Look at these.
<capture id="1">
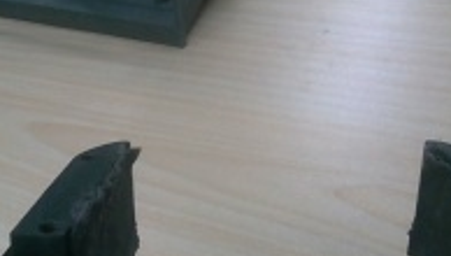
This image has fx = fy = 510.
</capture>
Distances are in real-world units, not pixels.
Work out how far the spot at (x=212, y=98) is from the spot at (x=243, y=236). roughly 85 millimeters
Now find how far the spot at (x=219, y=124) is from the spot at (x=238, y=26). roughly 88 millimeters
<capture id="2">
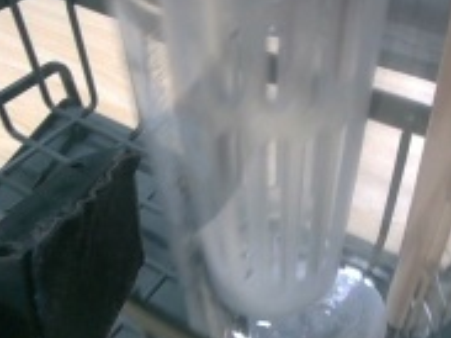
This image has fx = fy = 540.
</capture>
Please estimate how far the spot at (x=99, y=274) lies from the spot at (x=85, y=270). Best guess: 5 millimeters.
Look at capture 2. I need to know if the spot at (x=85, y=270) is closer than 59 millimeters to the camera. Nope.
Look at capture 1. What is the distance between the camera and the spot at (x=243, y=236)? Maybe 187 millimeters.
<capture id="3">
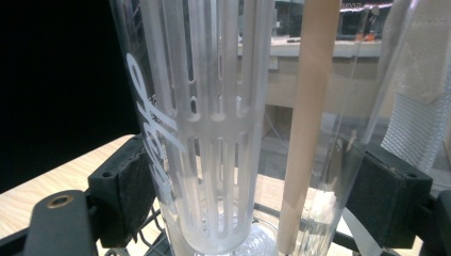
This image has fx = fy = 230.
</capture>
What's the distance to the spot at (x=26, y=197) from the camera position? About 384 millimeters.
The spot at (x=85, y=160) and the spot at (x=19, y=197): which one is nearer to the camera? It's the spot at (x=19, y=197).
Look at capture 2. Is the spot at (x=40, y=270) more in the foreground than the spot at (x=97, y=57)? Yep.
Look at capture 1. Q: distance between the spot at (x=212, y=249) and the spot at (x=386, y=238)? approx 64 millimeters
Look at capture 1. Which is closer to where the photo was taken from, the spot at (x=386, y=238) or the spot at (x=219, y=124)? Looks like the spot at (x=386, y=238).
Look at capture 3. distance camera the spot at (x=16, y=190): Roughly 407 millimeters from the viewpoint.
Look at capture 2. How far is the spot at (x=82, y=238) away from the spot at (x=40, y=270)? Roughly 10 millimeters in a straight line.
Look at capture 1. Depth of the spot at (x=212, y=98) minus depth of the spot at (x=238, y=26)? Looks like -50 millimeters.
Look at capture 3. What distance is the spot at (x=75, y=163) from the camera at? About 472 millimeters from the camera.
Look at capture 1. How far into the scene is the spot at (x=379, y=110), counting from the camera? Around 236 millimeters.
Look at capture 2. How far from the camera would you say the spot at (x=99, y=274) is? It's roughly 84 millimeters from the lens.
